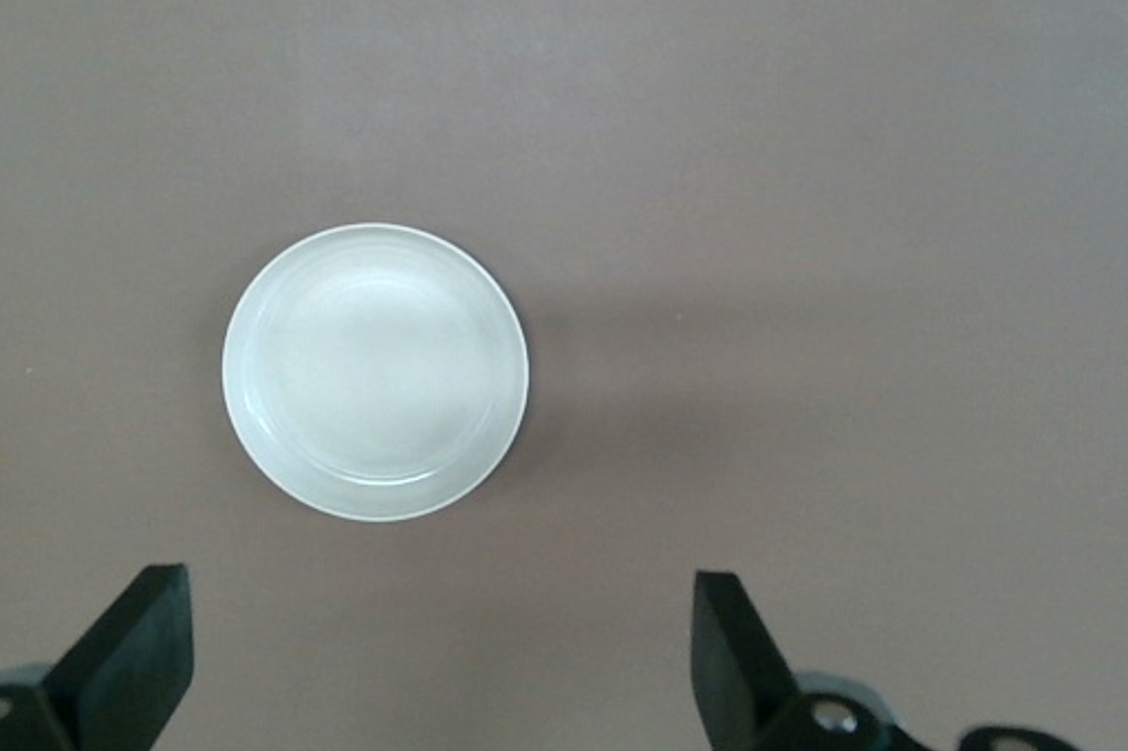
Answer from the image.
Input: Width of the beige plate greater than 10in? Answer yes or no.
Output: No.
